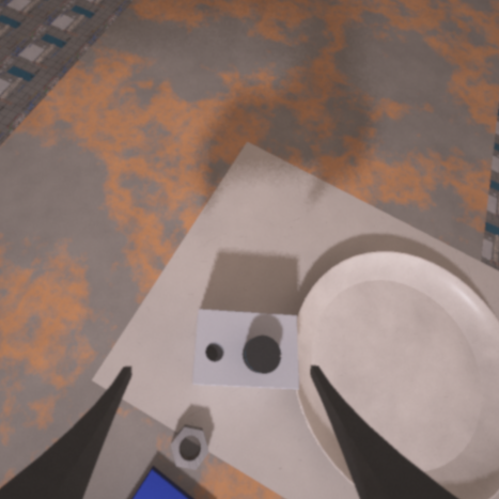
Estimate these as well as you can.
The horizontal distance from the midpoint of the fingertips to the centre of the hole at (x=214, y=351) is 0.4 inches.
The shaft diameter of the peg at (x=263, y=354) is 1.0 inches.
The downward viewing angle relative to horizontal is 67°.
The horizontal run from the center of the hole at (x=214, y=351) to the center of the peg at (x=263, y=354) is 1.3 inches.
